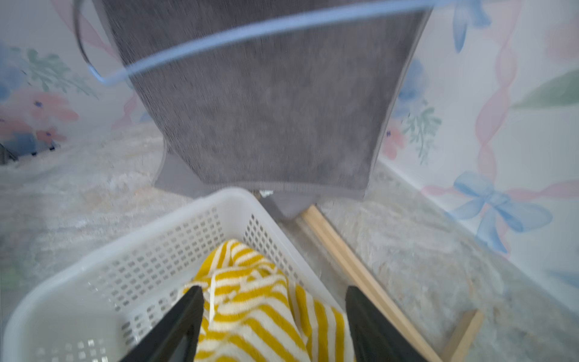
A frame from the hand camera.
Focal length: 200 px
Q: Does the white basket at x=150, y=237 sit beyond the 10 centimeters mark from the camera? Return a boolean.
A: True
Q: Depth estimate for the striped towel at x=250, y=301, please. (Unit: cm)
A: 20.7
Q: Could you estimate how far point x=447, y=234 is from the camera in cm?
A: 43.5
Q: Tell me whether point x=500, y=322 is closer to the camera than point x=49, y=93. Return a boolean.
A: True
Q: What depth would a depth sensor at the camera report for point x=82, y=65 in cm?
A: 42.9
Q: Which of point x=275, y=296 and point x=420, y=347 is the camera farther from?
A: point x=420, y=347
Q: Based on this photo, what's the distance between the striped towel at x=250, y=301 and point x=447, y=234 in cm?
A: 45.5
Q: What distance is point x=149, y=111 from the camera at in cm?
A: 27.6
